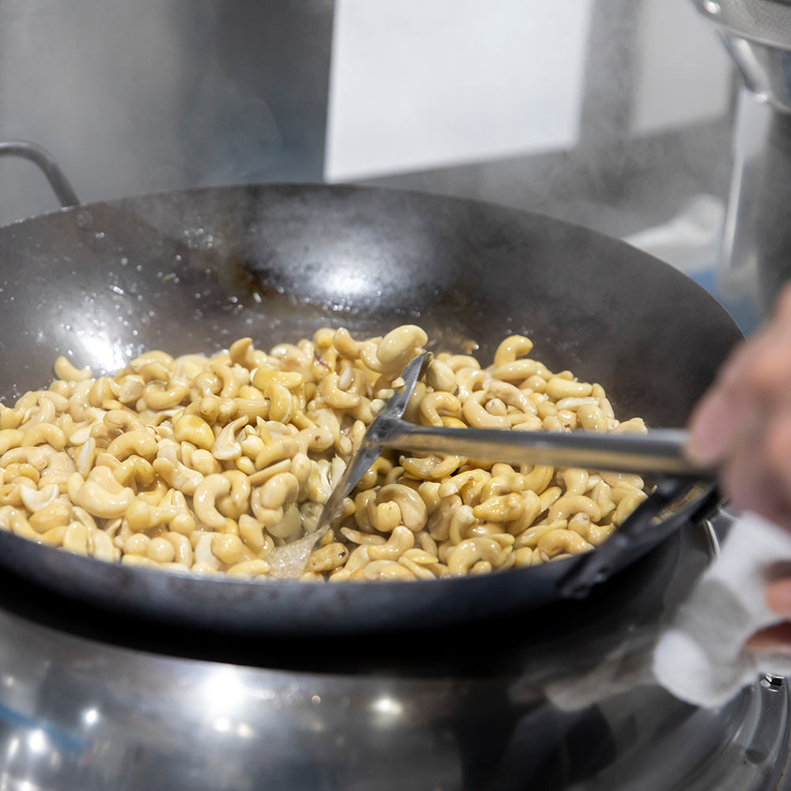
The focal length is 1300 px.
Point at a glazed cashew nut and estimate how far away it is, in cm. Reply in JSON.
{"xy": [98, 497], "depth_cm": 65.7}
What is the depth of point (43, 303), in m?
0.80
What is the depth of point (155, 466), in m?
0.69
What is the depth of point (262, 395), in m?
0.76
